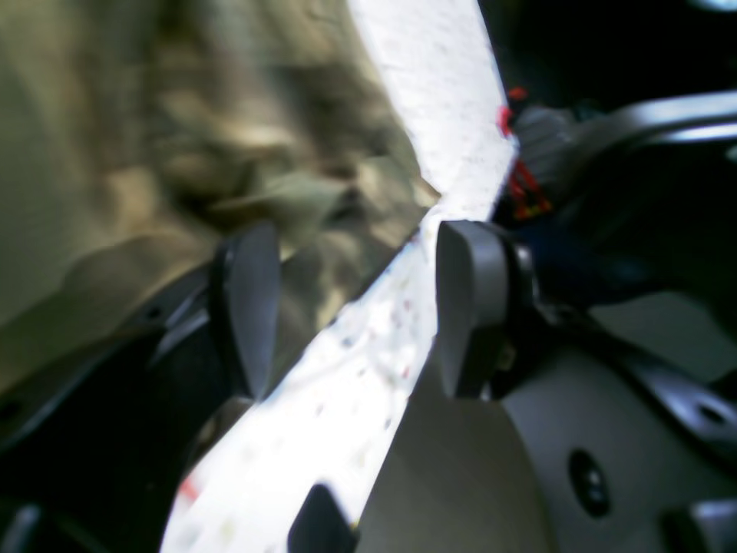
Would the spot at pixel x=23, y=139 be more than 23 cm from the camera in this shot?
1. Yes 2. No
2.
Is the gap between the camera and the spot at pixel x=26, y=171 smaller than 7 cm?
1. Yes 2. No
2.
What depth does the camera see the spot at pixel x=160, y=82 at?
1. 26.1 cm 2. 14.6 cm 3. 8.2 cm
2.
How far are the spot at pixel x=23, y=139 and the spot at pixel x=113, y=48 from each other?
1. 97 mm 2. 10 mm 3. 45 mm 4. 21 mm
3.
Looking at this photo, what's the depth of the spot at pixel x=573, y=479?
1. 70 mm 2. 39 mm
1.
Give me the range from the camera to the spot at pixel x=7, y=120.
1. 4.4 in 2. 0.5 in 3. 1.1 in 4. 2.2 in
1.
